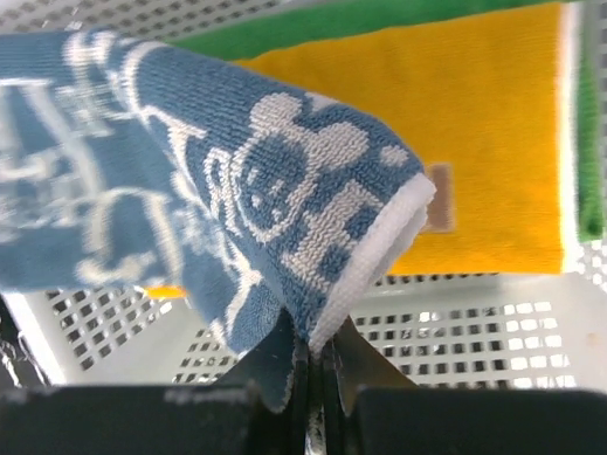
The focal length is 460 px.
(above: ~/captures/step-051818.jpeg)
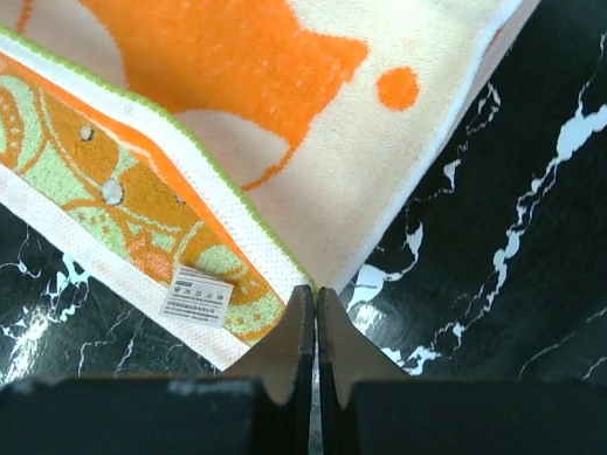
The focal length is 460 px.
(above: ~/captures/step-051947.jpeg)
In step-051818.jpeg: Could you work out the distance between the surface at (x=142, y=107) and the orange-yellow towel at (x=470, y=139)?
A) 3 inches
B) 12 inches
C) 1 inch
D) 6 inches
D

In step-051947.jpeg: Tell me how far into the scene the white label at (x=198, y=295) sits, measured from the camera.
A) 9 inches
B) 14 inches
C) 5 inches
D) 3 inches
A

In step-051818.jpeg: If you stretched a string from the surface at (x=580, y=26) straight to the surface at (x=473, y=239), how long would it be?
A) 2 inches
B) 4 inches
B

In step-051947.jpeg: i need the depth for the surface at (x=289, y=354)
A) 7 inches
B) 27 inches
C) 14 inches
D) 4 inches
D

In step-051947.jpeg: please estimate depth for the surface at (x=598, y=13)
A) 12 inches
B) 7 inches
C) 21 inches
B

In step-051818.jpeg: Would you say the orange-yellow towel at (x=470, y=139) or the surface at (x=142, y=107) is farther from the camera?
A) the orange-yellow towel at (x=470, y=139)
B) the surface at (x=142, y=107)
A

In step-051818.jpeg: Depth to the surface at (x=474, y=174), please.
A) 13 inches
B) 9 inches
B

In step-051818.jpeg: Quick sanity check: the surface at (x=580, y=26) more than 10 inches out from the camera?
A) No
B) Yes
A

